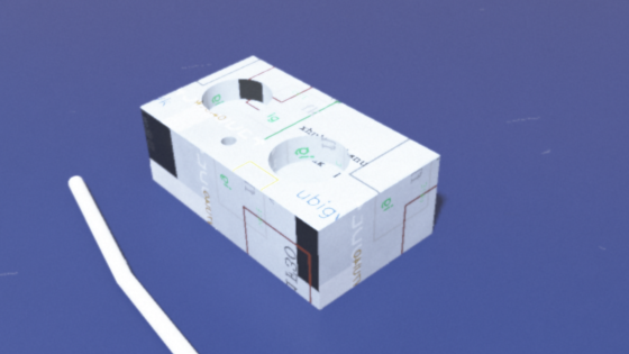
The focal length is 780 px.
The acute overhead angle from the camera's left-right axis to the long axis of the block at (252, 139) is 47 deg.
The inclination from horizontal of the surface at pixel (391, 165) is 0 deg.
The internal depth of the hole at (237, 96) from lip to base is 0.9 centimeters.
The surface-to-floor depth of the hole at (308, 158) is 1.1 centimeters.
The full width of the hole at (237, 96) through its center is 2.7 centimeters.
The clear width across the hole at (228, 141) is 0.6 centimeters.
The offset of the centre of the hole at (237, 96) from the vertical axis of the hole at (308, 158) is 4.8 centimeters.
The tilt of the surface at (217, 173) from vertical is 0 deg.
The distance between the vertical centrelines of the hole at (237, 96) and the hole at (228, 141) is 2.9 centimeters.
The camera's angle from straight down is 53 deg.
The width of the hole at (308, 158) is 2.7 centimeters.
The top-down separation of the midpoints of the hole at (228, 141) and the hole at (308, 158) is 3.0 centimeters.
